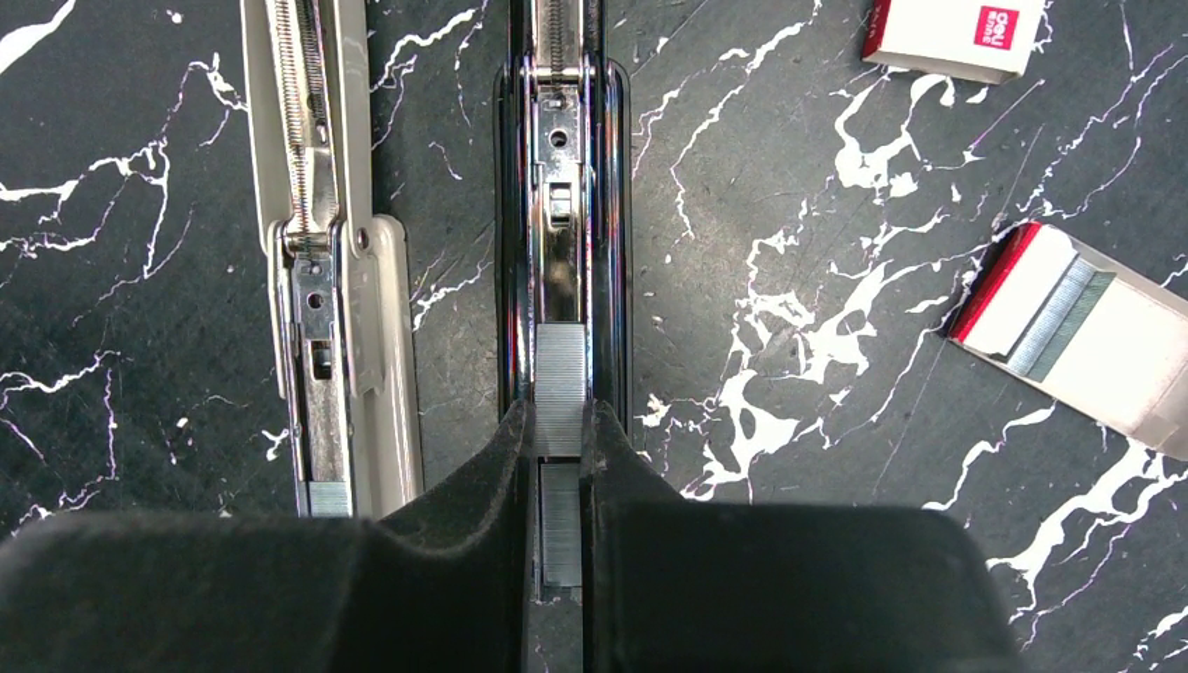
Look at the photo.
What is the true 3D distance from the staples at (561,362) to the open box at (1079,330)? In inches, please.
5.8
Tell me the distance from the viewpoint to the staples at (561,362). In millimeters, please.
154
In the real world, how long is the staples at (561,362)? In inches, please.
1.3
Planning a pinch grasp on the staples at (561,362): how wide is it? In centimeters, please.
1.3
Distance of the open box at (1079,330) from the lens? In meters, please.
0.172
